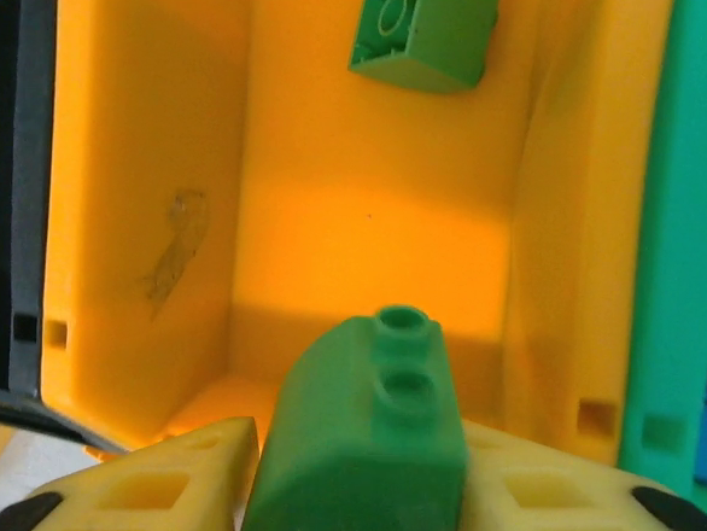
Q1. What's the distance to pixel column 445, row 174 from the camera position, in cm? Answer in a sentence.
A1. Its depth is about 16.0 centimeters.

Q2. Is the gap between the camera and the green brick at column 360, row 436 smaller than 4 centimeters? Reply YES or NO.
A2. NO

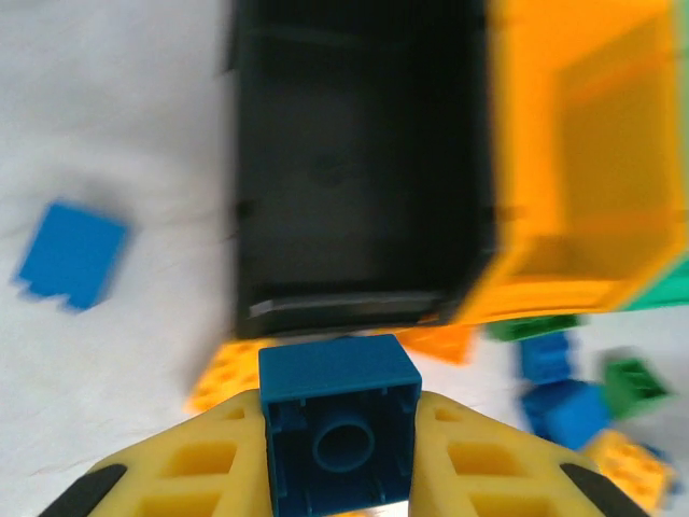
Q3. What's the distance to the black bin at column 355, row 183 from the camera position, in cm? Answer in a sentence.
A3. Its depth is about 25.1 centimeters.

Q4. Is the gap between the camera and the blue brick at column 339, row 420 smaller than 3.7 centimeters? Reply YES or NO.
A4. NO

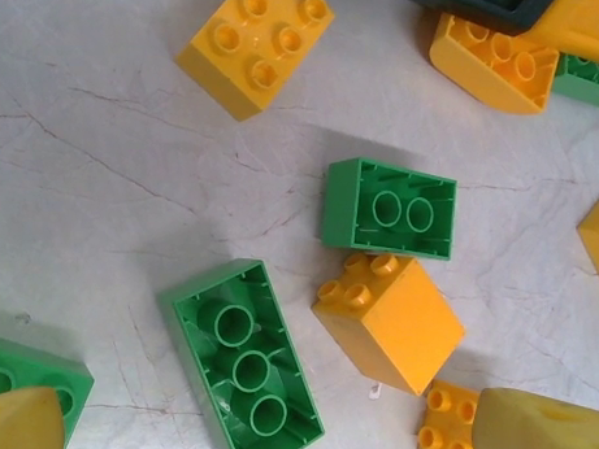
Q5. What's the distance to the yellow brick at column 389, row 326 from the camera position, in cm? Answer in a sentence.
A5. Its depth is about 17.5 centimeters.

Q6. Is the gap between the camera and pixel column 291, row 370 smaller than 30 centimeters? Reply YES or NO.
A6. YES

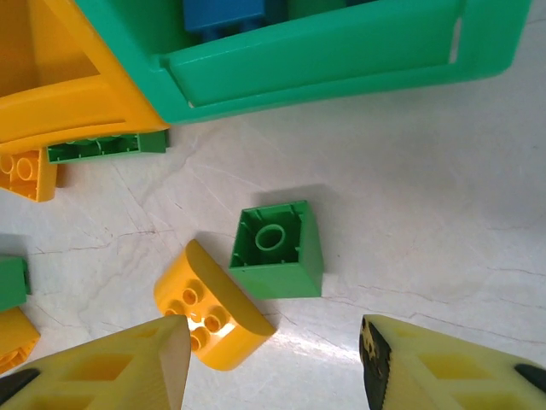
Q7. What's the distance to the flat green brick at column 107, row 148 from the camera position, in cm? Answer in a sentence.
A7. Its depth is about 16.8 centimeters.

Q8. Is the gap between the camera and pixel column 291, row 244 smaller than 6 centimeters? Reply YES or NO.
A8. NO

